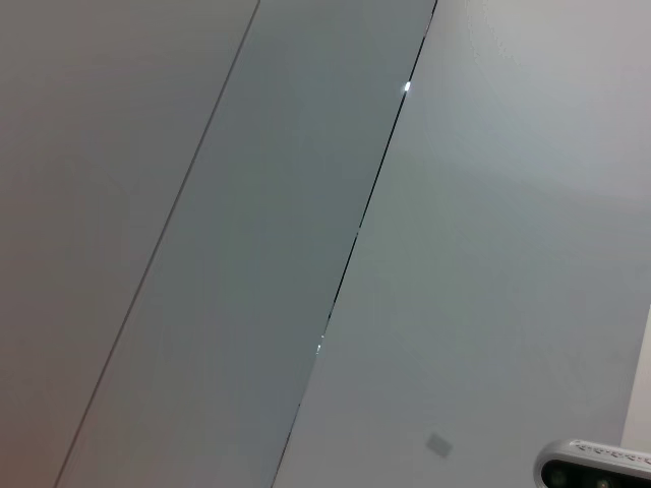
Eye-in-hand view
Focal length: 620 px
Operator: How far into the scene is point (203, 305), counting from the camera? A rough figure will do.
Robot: 62 cm
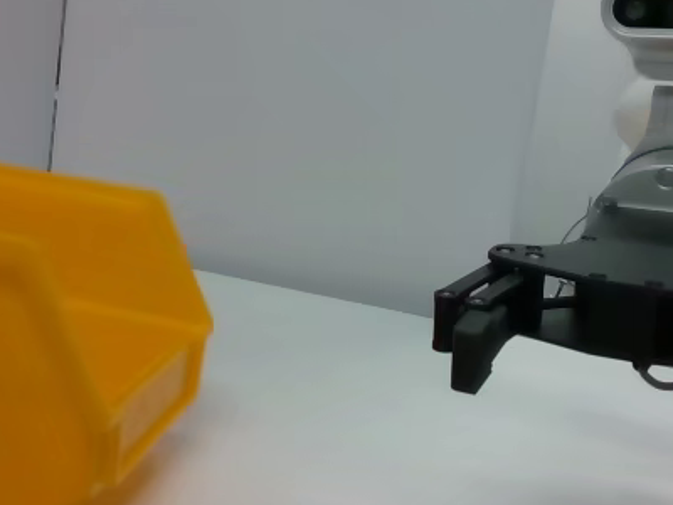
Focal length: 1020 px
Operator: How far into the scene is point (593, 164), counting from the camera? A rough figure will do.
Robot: 246 cm
